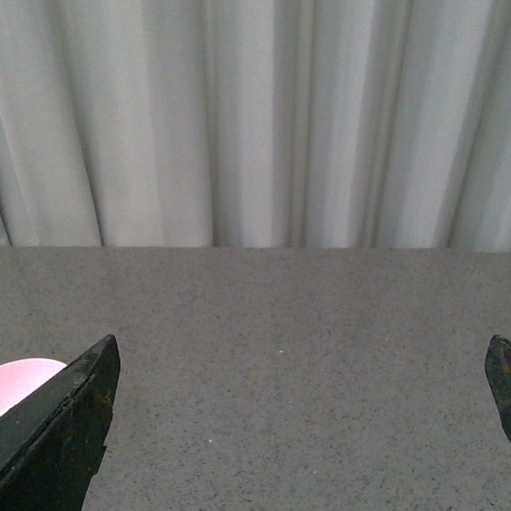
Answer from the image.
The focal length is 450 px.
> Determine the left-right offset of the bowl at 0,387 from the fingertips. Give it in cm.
left 24.6 cm
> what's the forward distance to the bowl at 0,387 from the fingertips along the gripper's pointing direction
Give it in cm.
approx. 21.4 cm
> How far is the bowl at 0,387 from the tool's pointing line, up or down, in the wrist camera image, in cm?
down 25.0 cm
